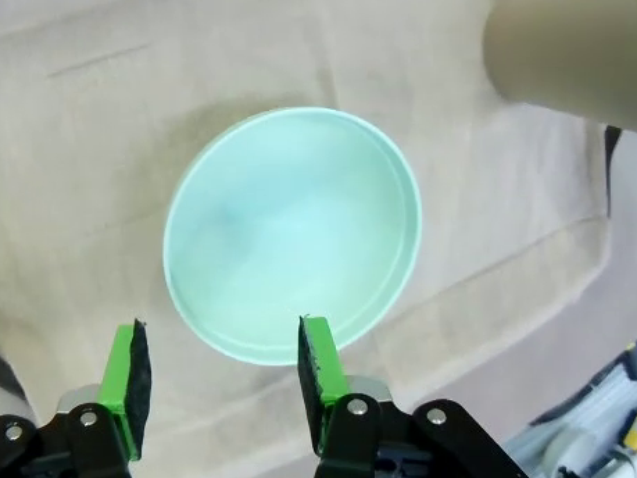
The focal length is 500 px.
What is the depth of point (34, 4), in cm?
19.0
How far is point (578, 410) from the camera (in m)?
0.669
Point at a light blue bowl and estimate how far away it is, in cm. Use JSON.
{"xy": [294, 217], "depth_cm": 24.9}
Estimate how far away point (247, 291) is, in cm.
24.7
